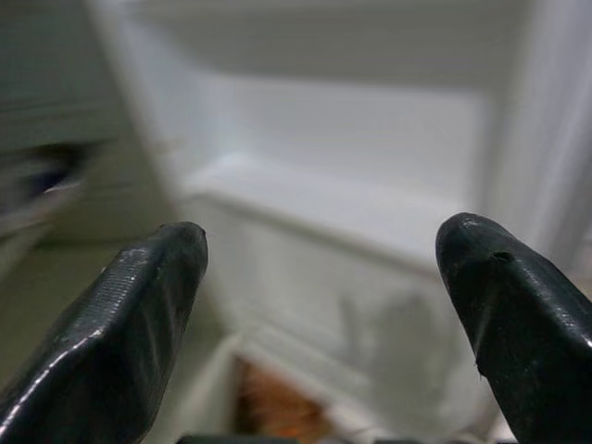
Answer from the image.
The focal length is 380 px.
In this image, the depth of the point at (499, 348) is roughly 74 millimetres.
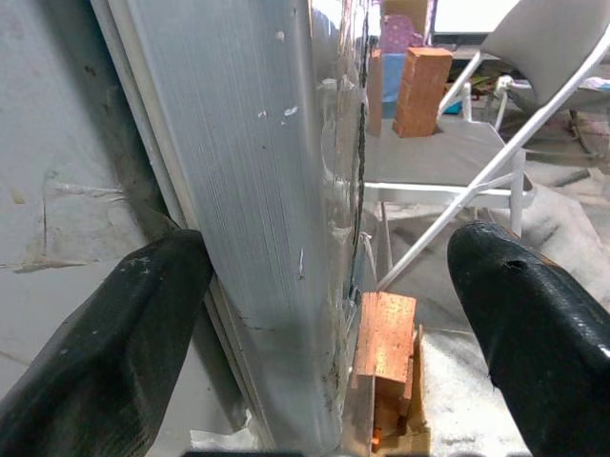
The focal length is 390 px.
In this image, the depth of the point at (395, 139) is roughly 1015 millimetres.
